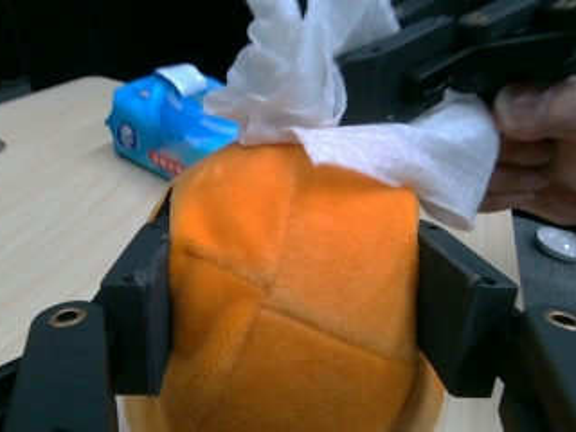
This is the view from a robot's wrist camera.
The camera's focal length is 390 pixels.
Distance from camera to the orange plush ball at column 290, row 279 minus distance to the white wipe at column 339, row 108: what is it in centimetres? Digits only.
-2.9
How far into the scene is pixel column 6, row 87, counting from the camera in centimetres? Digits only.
202.6
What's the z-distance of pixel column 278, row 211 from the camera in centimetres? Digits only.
8.1
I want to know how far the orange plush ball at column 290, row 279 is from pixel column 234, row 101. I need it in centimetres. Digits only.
5.6
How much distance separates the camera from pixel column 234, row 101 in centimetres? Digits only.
10.7
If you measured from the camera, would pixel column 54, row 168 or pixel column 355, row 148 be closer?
pixel column 355, row 148
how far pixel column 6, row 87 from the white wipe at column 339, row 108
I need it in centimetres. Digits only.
257.9
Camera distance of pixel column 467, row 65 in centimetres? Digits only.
11.8
